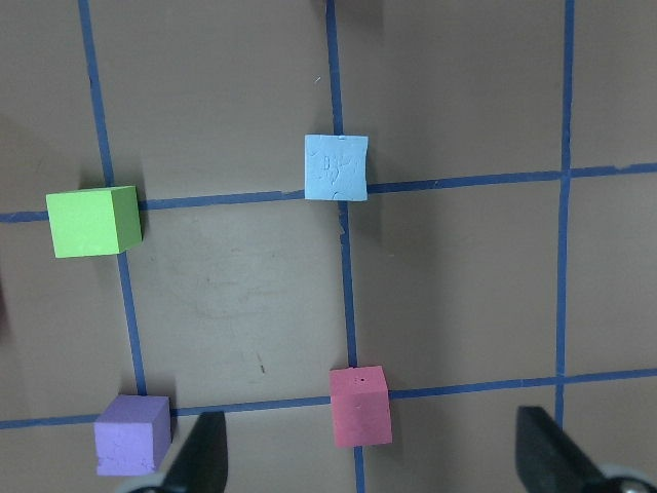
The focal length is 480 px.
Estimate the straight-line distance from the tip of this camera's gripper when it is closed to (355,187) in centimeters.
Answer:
30.9

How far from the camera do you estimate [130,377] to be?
21.15 inches

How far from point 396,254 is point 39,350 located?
1.347ft

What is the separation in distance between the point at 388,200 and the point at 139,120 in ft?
0.89

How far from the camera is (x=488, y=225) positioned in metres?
0.52

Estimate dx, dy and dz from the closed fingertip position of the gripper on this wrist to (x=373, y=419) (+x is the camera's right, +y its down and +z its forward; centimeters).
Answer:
(3.2, 12.2, 34.0)

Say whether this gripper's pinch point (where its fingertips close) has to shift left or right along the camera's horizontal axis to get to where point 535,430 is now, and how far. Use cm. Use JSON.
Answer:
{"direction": "right", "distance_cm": 4.4}

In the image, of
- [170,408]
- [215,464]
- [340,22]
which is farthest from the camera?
[170,408]

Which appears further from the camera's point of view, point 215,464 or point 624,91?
point 624,91

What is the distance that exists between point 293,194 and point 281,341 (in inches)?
6.50

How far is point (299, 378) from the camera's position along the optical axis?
0.54m

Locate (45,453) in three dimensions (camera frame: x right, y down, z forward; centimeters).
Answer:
(-33.2, 23.9, 55.2)

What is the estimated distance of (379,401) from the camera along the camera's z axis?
1.631 ft

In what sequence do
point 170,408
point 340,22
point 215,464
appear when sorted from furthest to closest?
point 170,408 > point 340,22 > point 215,464

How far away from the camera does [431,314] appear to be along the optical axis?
1.757 feet

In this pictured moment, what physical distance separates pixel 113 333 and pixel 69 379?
7.6cm

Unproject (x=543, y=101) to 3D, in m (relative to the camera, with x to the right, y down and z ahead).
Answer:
(0.222, -0.154, 0.497)

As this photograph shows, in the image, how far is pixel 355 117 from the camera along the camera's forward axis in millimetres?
496

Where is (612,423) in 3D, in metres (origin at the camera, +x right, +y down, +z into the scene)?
(0.336, 0.209, 0.567)

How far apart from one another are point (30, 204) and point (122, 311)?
5.78 inches

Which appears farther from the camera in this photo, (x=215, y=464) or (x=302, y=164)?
(x=302, y=164)

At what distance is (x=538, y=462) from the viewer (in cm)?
12.9

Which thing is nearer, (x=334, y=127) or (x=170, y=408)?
(x=334, y=127)

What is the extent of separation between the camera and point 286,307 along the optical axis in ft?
1.74

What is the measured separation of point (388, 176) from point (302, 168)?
0.302 feet

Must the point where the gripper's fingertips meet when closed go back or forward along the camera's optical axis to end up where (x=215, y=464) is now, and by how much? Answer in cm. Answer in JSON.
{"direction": "back", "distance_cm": 2.8}

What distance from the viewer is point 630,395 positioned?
0.56 metres
